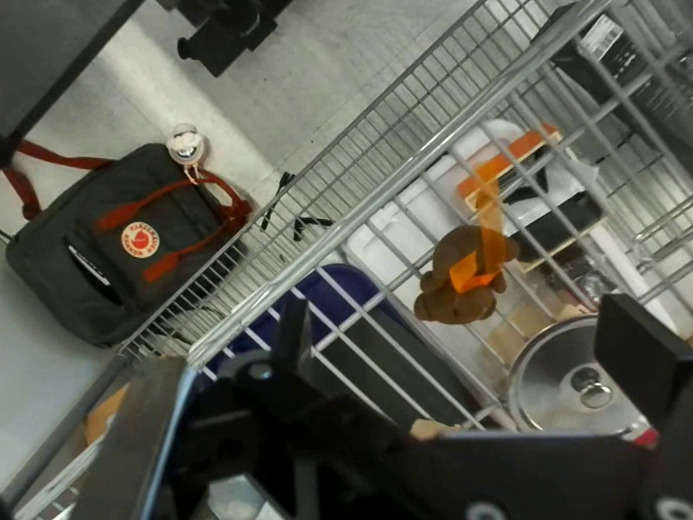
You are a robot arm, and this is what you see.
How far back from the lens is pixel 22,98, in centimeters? 25.1 cm.
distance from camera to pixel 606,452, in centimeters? 9.2 cm.
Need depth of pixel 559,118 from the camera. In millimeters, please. 825 mm.
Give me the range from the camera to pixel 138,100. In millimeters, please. 988 mm.
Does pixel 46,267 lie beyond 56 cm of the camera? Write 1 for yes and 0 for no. 1
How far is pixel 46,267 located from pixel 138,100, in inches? 13.5 in.
